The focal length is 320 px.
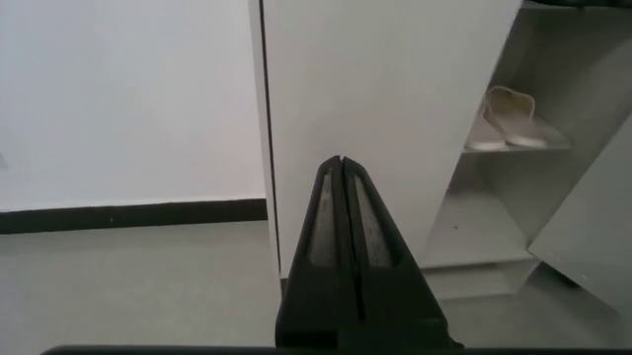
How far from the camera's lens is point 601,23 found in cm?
45.4

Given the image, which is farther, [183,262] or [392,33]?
[183,262]

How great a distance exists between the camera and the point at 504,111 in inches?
21.19

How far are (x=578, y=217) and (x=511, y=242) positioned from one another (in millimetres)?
132

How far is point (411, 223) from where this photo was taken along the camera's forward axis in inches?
18.46

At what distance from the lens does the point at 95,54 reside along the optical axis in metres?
0.531

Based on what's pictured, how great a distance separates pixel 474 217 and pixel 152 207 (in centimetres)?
70.4

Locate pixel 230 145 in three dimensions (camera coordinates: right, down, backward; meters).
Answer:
(-0.173, -0.071, -0.666)

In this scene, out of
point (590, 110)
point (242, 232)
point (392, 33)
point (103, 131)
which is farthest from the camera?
point (242, 232)

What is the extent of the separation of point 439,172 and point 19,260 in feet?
2.905

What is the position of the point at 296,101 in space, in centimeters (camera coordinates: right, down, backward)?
(-1.7, -7.6, -31.1)

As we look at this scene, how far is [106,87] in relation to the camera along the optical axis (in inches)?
22.28

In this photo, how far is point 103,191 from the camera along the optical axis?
706 mm

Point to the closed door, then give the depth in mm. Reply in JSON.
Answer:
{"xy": [384, 89], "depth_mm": 320}

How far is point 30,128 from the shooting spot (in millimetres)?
599

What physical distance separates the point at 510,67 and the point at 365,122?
1.486 feet

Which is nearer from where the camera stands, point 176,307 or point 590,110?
point 590,110

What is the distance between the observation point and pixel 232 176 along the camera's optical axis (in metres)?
0.717
